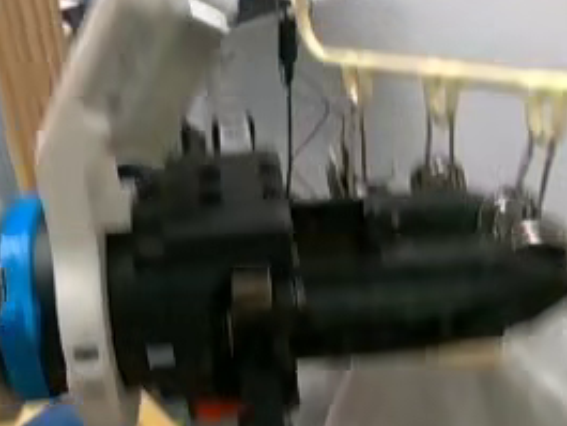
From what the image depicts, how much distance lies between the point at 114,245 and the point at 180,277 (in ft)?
0.06

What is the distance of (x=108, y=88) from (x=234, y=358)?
62 millimetres

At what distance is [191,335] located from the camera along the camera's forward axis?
175 millimetres

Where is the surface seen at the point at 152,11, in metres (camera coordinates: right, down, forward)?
(-0.026, -0.040, 0.166)

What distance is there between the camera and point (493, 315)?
0.18m

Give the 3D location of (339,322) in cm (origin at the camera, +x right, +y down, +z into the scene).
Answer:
(1.2, 2.3, 18.0)

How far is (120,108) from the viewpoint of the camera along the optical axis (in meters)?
0.18

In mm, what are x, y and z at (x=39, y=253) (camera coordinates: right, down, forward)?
(-55, 9, 184)

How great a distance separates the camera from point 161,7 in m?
0.17

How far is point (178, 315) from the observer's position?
0.572 ft

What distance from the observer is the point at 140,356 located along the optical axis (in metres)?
0.18

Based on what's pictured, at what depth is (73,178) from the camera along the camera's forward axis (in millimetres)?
172

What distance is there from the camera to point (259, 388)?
17.6 centimetres

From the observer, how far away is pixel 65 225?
174mm
